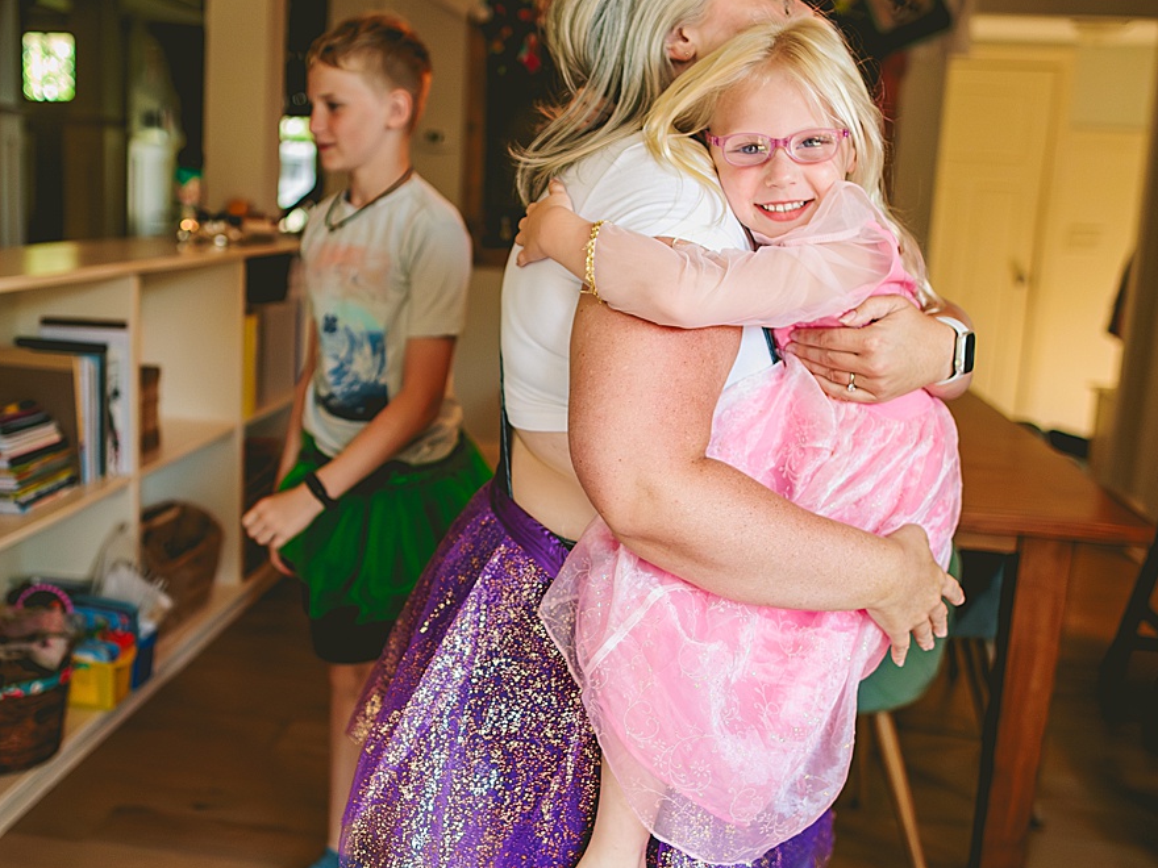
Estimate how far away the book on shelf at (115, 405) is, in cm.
301.6
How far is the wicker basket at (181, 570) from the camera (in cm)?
353.5
